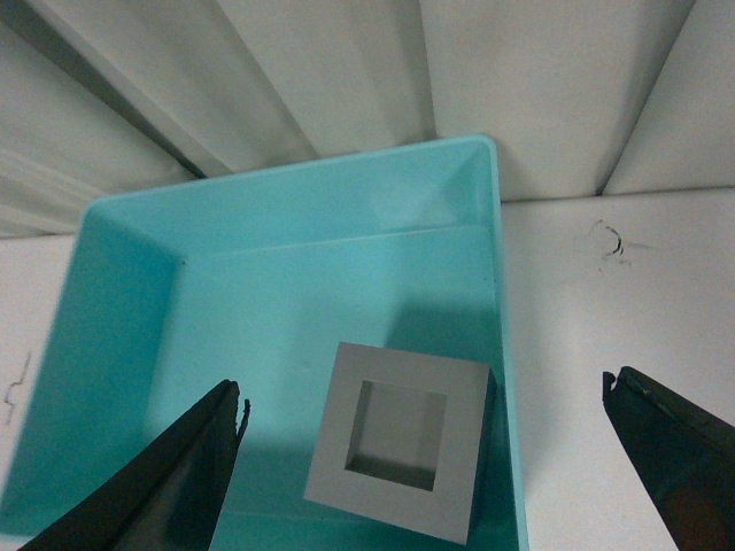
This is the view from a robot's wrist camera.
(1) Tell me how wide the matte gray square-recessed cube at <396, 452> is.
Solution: ~8.9 centimetres.
